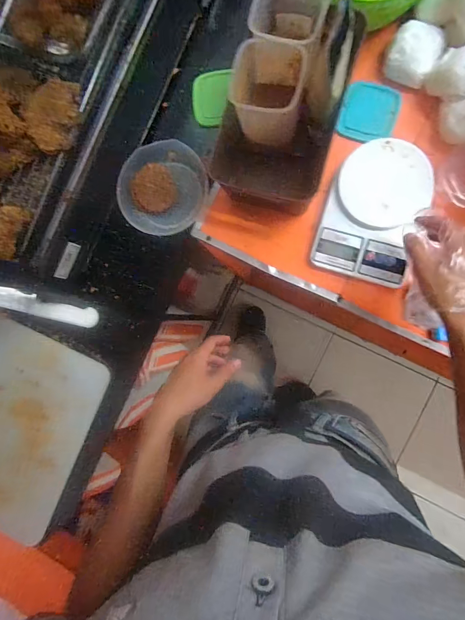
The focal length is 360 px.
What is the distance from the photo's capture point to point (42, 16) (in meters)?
0.499

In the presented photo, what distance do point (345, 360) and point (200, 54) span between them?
1075 mm

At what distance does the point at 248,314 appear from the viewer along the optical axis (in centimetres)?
139.6

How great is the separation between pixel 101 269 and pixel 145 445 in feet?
1.216

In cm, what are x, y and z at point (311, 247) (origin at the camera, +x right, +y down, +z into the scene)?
(13.0, -10.3, 60.0)

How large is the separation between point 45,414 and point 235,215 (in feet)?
1.676

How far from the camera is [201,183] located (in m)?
0.620

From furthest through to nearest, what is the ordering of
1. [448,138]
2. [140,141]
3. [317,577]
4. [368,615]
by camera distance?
1. [140,141]
2. [448,138]
3. [317,577]
4. [368,615]

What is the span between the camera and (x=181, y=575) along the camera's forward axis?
0.216 meters

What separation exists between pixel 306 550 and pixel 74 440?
1.873ft

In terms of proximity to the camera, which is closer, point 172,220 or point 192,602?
point 192,602

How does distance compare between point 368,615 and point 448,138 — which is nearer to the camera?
point 368,615

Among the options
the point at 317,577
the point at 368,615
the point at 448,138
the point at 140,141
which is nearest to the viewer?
the point at 368,615

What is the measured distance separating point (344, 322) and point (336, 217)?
83.0 cm

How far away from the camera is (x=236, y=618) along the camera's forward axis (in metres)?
0.180

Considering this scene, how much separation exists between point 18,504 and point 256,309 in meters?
0.938

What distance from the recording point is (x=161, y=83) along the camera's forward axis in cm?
63.5

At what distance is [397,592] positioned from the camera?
19.5cm

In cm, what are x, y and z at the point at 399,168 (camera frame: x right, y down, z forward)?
(26.0, -22.0, 56.4)

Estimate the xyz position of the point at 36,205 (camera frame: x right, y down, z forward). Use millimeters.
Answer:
(-298, -160, 552)

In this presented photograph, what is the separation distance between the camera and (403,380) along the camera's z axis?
124.7cm

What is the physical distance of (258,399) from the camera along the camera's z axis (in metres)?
0.618
